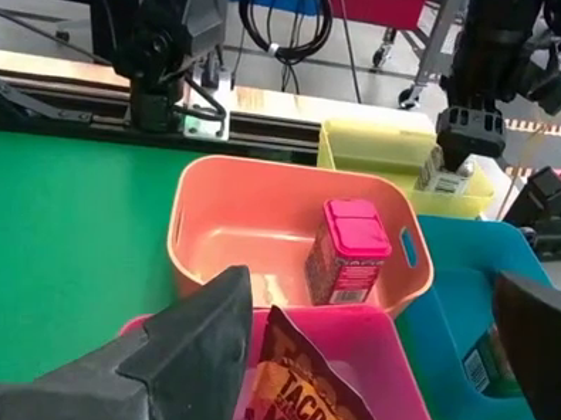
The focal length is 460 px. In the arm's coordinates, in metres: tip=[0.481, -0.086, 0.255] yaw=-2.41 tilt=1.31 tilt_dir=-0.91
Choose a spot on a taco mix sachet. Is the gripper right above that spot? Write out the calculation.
Taco mix sachet: pixel (310, 398)
Going straight down, the gripper lands: below the image
Error right in the image: about 0.018 m
Error up in the image: about 0.068 m
Image right, in the arm's axes = (cos(yaw), sin(yaw)) = (cos(-2.41), sin(-2.41)) = (-0.744, -0.668)
Image up, in the arm's axes = (-sin(yaw), cos(yaw)) = (0.668, -0.744)
Move = error right * image right + error up * image up = 0.018 * (-0.744, -0.668) + 0.068 * (0.668, -0.744) = (0.032, -0.063) m
Goal = tip + move = (0.481, -0.086) + (0.032, -0.063) = (0.513, -0.149) m
Distance to move = sqrt(0.032^2 + (-0.063)^2) = 0.071 m
Lined up (within 0.02 m)? 0.071 >= 0.02, so no
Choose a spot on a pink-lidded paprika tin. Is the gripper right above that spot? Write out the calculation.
Pink-lidded paprika tin: pixel (345, 250)
Going straight down, the gripper lands: below the image
Error right in the image: about 0.040 m
Error up in the image: about 0.195 m
Image right, in the arm's axes = (cos(yaw), sin(yaw)) = (cos(-2.41), sin(-2.41)) = (-0.744, -0.668)
Image up, in the arm's axes = (-sin(yaw), cos(yaw)) = (0.668, -0.744)
Move = error right * image right + error up * image up = 0.040 * (-0.744, -0.668) + 0.195 * (0.668, -0.744) = (0.101, -0.172) m
Goal = tip + move = (0.481, -0.086) + (0.101, -0.172) = (0.582, -0.258) m
Distance to move = sqrt(0.101^2 + (-0.172)^2) = 0.199 m
Lined up (within 0.02 m)? 0.199 >= 0.02, so no
